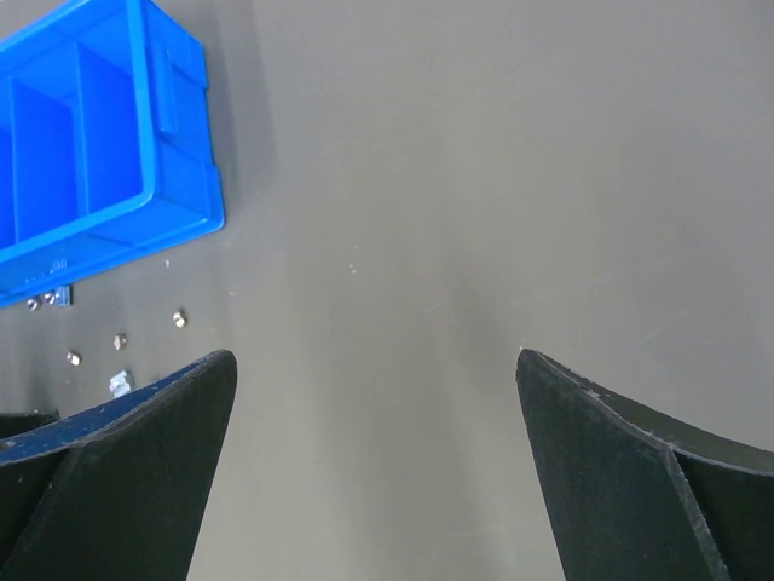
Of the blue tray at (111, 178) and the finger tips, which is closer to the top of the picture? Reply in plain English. The blue tray at (111, 178) is nearer the top of the picture than the finger tips.
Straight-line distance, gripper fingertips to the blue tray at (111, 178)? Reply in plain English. Distance from the fingertips to the blue tray at (111, 178): 366 mm.
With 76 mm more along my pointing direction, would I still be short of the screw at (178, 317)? Yes.
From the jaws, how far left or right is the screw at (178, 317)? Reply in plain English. The TCP must translate sideways to align with the screw at (178, 317), by 175 mm to the left.
